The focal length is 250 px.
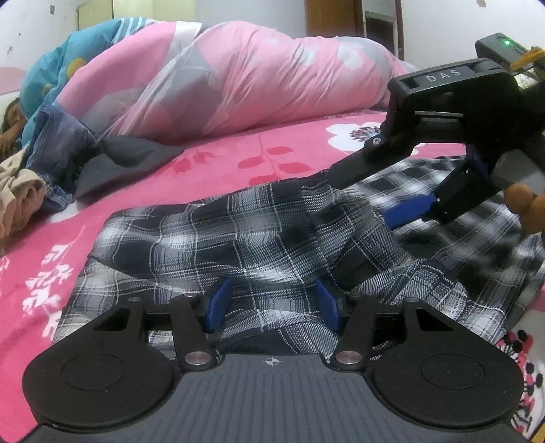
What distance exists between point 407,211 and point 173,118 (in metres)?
0.487

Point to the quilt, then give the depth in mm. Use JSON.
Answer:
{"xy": [238, 78], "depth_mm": 486}

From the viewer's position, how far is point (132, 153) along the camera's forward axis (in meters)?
0.426

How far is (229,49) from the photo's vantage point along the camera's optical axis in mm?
467

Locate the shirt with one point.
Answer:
[273,232]

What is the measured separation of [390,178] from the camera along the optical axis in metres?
0.290

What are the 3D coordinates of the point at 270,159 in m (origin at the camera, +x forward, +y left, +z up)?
(0.416, 0.006, 0.106)

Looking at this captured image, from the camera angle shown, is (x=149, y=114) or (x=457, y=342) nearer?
(x=457, y=342)

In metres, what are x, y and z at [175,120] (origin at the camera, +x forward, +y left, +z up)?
(0.483, 0.210, 0.219)

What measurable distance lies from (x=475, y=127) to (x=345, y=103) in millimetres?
634

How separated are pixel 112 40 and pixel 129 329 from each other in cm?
67.5

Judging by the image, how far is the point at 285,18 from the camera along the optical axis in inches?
72.43

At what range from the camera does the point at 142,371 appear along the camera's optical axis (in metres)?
0.050

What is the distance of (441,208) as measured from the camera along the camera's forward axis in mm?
165

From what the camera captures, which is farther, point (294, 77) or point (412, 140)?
point (294, 77)

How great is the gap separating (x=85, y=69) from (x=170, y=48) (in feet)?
0.660

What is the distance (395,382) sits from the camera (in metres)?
0.047

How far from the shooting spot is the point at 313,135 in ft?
1.695

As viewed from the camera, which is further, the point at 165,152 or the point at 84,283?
the point at 165,152

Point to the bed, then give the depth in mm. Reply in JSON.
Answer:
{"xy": [211, 170], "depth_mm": 394}
